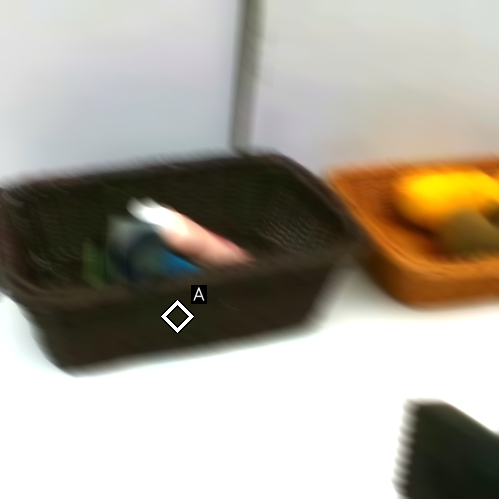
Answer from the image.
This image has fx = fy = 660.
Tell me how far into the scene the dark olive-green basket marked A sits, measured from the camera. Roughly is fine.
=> The dark olive-green basket marked A sits about 54 centimeters away.
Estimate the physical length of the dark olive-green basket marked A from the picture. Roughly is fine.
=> I'd put the dark olive-green basket marked A at 30 centimeters.
